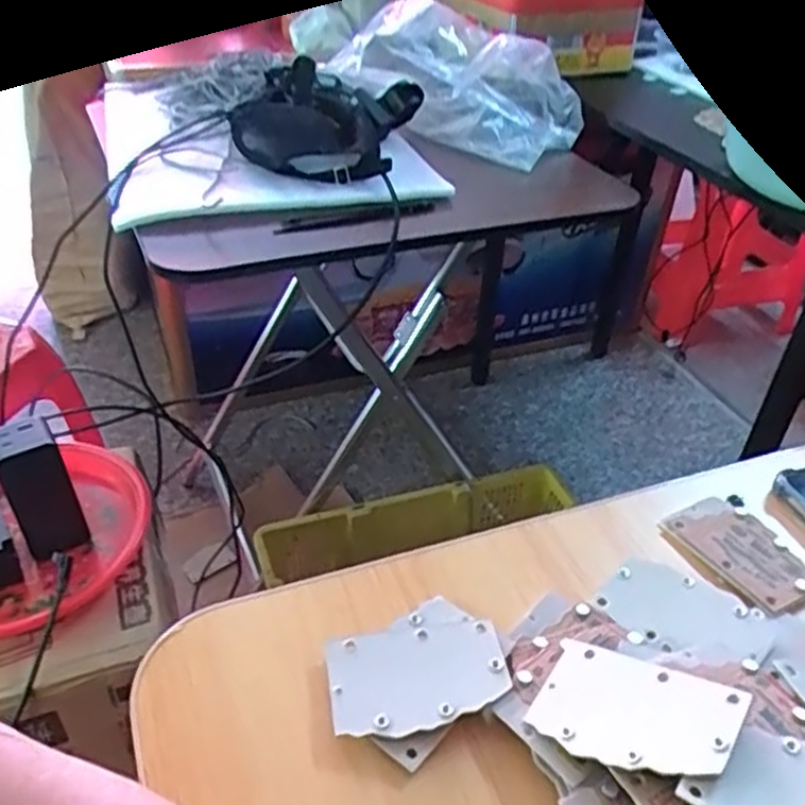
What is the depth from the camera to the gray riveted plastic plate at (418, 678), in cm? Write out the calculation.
Opposite edges: (329, 692), (508, 669)
Actual span parallel to the image plane ≈ 8.8 cm
Span in the image = sqrt((508 - 329)^2 + (692 - 669)^2) = 180 px
Focal length ≈ 760 px
Depth = focal length * actual span / span in the image = 760 * 8.8 / 180 = 37.2 cm
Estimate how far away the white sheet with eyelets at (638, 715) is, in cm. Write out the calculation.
Opposite edges: (539, 690), (733, 749)
Actual span parallel to the image plane ≈ 9.0 cm
Span in the image = sqrt((733 - 539)^2 + (749 - 690)^2) = 203 px
Depth = focal length * actual span / span in the image = 760 * 9.0 / 203 = 33.7 cm
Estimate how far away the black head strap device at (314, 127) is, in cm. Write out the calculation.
Opposite edges: (229, 119), (389, 158)
Actual span parallel to the image plane ≈ 20.6 cm
Span in the image = sqrt((389 - 229)^2 + (158 - 119)^2) = 165 px
Depth = focal length * actual span / span in the image = 760 * 20.6 / 165 = 94.9 cm
